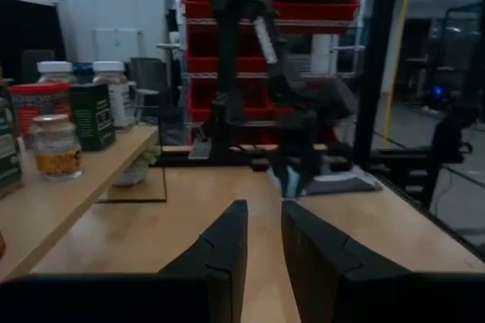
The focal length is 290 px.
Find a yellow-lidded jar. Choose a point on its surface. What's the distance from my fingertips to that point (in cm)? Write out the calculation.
Where the fingertips would meet: pixel (267, 215), depth: about 11.0 cm
Yellow-lidded jar: pixel (55, 139), depth: about 27.2 cm
Forward = object depth - fingertip depth = 27.2 - 11.0 = 16.2 cm
Right of the fingertips: about -18.4 cm
Down from the fingertips: about -4.3 cm
Total distance = sqrt(forward^2 + right^2 + down^2) = sqrt(16.2^2 + (-18.4)^2 + (-4.3)^2) = 24.9 cm
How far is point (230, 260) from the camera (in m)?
0.063
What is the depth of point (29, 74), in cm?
319.9
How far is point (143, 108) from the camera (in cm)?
322.5
